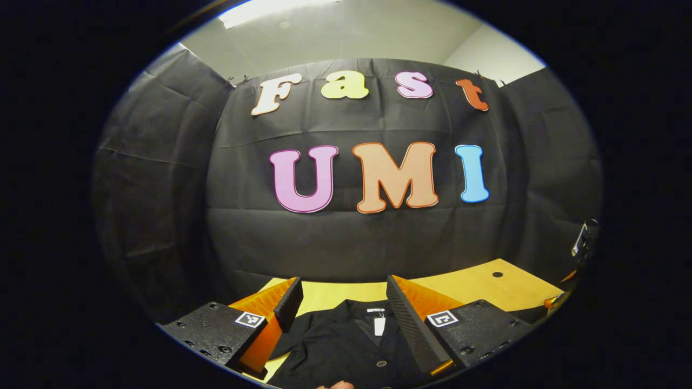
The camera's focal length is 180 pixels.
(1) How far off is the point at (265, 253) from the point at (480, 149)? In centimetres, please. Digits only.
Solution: 106.3
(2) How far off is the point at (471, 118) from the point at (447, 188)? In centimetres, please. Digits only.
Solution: 42.0
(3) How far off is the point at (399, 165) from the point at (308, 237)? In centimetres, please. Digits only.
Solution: 47.0
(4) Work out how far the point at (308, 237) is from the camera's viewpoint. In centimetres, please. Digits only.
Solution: 64.4
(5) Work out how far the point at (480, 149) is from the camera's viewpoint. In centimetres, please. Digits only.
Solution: 53.6
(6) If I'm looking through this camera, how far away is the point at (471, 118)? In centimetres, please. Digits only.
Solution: 54.3
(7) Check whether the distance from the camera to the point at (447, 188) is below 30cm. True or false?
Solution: false
